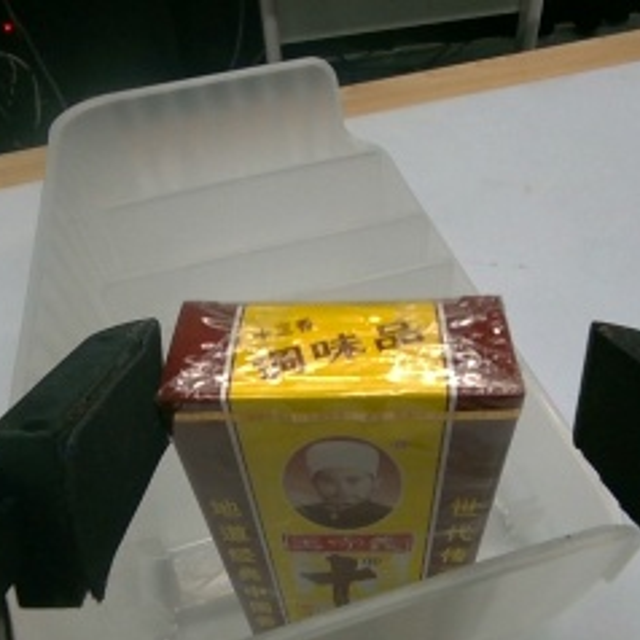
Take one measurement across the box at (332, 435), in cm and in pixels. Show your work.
Real span ≈ 5.5 cm
Edges: (190, 476), (521, 381)
Apparent span = sqrt((521 - 190)^2 + (476 - 381)^2) = 344 px
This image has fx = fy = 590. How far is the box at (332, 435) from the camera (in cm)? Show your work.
Depth = focal length * real span / apparent span = 590 * 5.5 / 344 = 9.4 cm
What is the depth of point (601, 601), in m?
0.19
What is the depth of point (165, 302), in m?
0.23
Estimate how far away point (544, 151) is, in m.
0.36
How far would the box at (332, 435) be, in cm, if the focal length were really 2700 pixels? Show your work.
Depth = focal length * real span / apparent span = 2700 * 5.5 / 344 = 43.2 cm
